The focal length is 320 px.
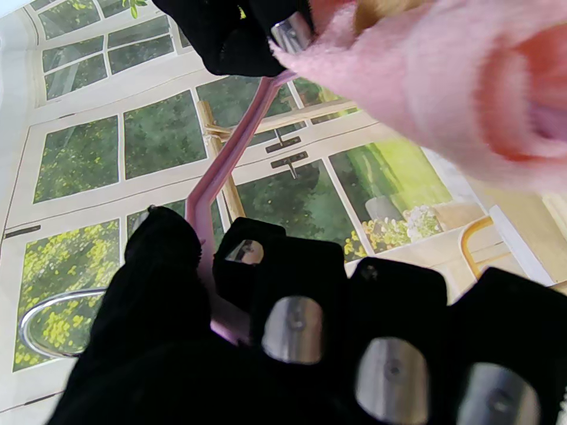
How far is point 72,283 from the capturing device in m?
0.51

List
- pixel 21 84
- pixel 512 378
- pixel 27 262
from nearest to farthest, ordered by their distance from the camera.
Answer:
1. pixel 512 378
2. pixel 27 262
3. pixel 21 84

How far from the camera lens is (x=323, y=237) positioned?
1.826 feet

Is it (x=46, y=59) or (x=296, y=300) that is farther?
(x=46, y=59)

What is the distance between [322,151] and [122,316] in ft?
1.99

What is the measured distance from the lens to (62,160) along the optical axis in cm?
64.4

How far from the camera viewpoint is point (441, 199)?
590 millimetres

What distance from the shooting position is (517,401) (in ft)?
0.19

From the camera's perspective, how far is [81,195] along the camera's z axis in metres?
0.60

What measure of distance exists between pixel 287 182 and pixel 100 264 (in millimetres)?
360

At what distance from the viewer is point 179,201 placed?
596 millimetres

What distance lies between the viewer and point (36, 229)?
1.843ft

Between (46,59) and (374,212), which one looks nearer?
(374,212)

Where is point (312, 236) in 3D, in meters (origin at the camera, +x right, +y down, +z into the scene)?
(0.049, 0.041, 0.558)

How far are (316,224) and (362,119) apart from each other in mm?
260

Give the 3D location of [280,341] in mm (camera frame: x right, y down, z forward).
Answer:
(-1, 27, 66)

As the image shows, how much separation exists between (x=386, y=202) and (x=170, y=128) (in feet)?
1.53

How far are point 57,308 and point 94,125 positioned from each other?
0.40 m

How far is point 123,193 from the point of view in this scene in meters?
0.60

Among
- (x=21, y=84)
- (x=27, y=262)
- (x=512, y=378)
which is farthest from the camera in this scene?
(x=21, y=84)

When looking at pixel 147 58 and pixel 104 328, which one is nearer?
pixel 104 328

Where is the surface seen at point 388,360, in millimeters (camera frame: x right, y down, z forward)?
(20, 28, 62)

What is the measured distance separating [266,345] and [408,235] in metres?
0.54
